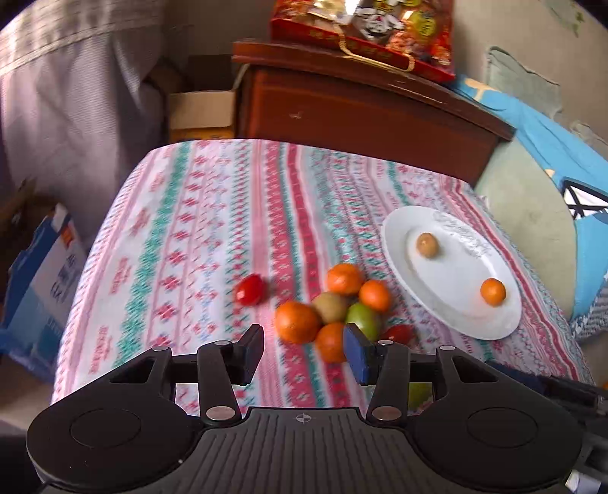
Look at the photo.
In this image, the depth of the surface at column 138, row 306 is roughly 19.6 cm.
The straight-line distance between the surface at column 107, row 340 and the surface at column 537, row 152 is 62.5 cm.
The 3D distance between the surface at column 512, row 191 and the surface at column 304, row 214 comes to 40.2 cm.
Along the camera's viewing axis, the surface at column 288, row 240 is 28.2 cm out.
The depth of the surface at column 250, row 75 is 31.7 cm.
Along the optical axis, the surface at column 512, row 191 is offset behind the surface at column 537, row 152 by 7.1 cm.
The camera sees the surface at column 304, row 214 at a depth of 31.6 cm.
